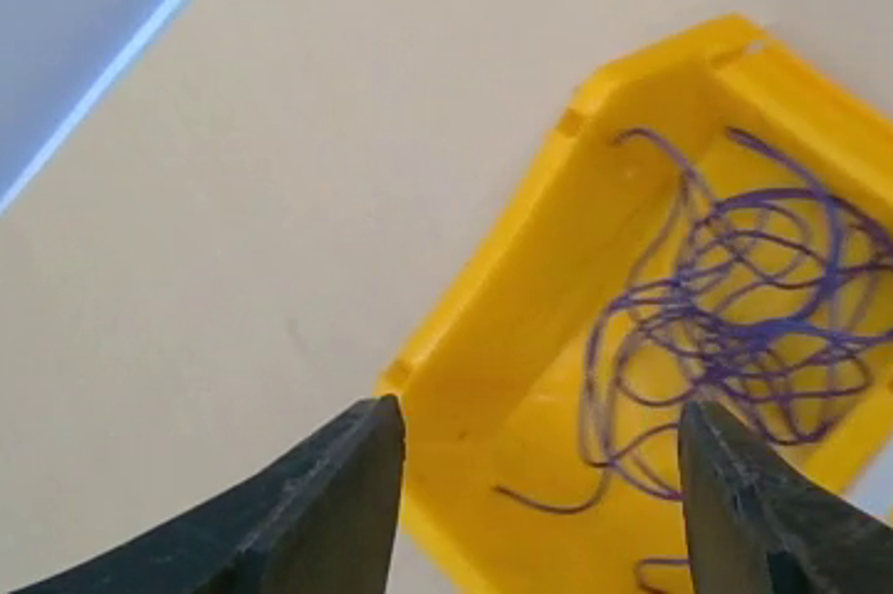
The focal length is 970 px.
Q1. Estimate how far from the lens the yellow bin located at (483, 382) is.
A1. around 316 mm

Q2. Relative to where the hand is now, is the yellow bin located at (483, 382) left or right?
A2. left

